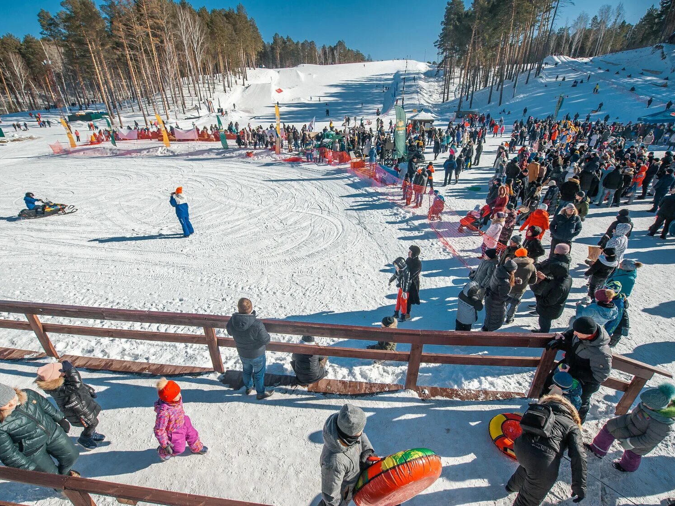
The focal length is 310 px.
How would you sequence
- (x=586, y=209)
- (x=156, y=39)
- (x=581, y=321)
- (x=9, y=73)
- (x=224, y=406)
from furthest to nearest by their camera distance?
(x=9, y=73) > (x=156, y=39) > (x=586, y=209) > (x=224, y=406) > (x=581, y=321)

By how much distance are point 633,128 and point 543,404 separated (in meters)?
33.1

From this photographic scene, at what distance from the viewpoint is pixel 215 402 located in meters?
3.88

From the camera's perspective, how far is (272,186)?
1565 centimetres

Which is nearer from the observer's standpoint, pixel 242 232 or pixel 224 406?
pixel 224 406

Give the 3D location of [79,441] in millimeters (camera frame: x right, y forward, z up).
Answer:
(-2762, 3317, -2024)

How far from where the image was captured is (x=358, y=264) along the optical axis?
334 inches

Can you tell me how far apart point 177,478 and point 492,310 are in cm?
502

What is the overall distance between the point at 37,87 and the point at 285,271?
98.6 meters

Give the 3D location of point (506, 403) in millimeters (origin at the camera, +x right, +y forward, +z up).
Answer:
(2085, 3834, -1859)

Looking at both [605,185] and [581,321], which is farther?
[605,185]

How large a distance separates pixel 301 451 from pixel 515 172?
11869 mm

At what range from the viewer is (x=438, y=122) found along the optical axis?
3904cm

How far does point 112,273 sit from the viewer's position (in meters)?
8.47

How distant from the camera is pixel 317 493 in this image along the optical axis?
2.91 meters

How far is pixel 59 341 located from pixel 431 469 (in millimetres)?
6862

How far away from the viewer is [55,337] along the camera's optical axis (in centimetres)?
584

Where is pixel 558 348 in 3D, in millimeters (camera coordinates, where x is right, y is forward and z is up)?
(2402, 3385, -1039)

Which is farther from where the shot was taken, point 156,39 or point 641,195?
point 156,39

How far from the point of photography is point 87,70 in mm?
50262

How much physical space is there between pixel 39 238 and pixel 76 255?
260 centimetres

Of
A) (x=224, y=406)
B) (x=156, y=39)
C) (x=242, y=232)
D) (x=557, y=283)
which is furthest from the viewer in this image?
(x=156, y=39)

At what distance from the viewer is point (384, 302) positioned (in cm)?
695
